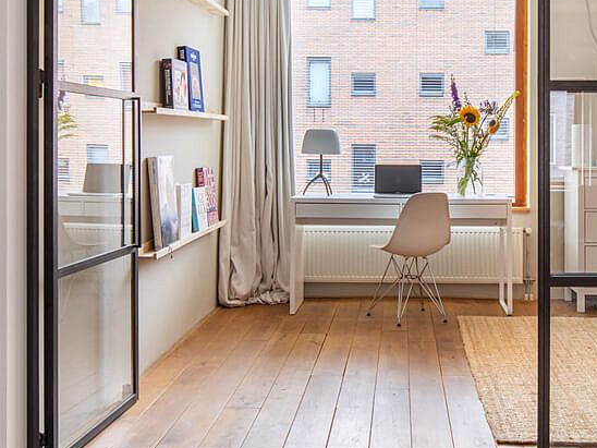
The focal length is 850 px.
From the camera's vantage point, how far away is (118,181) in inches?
136

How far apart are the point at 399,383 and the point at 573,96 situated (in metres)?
1.73

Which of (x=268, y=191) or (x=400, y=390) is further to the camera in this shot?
(x=268, y=191)

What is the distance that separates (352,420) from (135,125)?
1516mm

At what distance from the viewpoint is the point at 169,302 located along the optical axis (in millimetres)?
4692

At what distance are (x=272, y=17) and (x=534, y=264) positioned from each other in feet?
8.32

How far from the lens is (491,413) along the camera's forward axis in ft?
11.2

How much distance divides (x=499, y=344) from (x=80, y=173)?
257cm

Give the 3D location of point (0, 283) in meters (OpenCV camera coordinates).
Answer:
(-0.91, 0.18, 2.71)

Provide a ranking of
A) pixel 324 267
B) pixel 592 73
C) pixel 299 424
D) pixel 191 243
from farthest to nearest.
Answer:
pixel 324 267, pixel 191 243, pixel 299 424, pixel 592 73

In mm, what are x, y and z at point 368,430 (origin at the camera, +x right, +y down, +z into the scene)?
(274, 786, 3280)

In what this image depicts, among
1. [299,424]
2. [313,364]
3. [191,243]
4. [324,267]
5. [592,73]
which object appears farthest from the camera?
[324,267]

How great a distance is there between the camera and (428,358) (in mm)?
4402

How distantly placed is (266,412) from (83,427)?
72 cm

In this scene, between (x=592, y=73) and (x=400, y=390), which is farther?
(x=400, y=390)

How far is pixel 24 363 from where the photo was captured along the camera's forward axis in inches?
112

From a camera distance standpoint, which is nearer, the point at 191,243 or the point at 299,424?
the point at 299,424

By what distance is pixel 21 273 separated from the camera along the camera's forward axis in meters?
2.81

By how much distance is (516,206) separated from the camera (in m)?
6.01

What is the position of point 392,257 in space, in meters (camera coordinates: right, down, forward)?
(0.66, 0.23, 5.84)

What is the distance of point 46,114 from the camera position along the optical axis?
289 centimetres

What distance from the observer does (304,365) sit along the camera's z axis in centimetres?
428

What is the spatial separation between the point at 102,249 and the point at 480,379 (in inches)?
71.7
